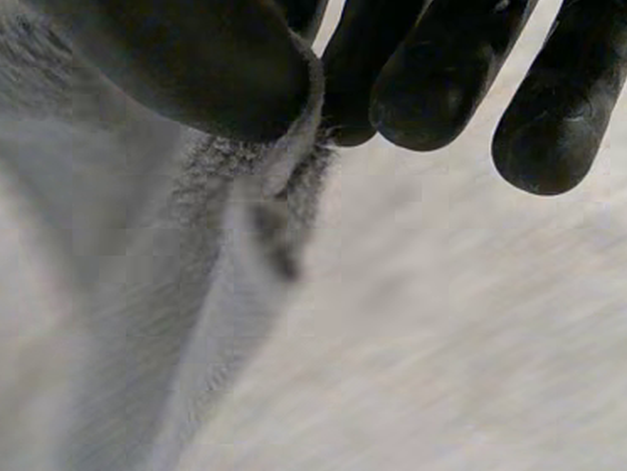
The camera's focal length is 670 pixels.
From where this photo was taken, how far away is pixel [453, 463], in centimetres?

Approx. 55.9 cm.

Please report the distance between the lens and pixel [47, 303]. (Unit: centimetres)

Approx. 64.5 cm.

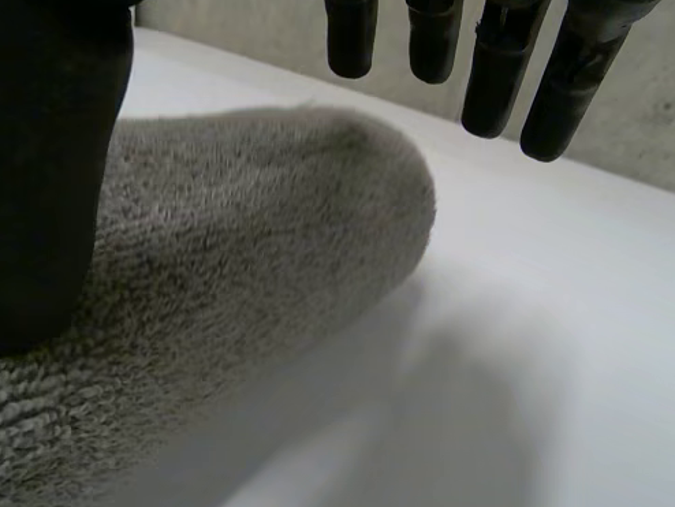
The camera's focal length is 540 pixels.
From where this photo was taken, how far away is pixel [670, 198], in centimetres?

Approx. 53.2 cm.

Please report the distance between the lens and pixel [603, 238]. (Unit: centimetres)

Approx. 42.9 cm.

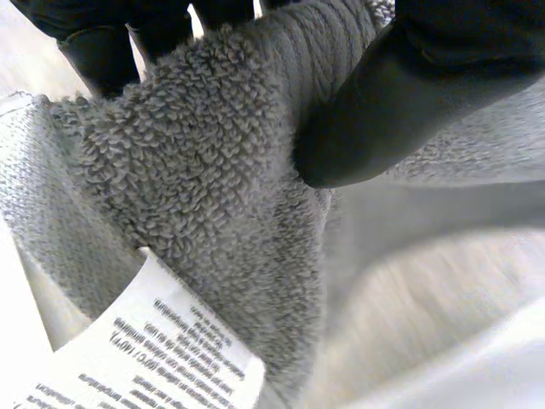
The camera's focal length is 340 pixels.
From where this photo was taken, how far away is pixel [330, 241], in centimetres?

Approx. 59.5 cm.

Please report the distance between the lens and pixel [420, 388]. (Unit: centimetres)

Approx. 53.2 cm.

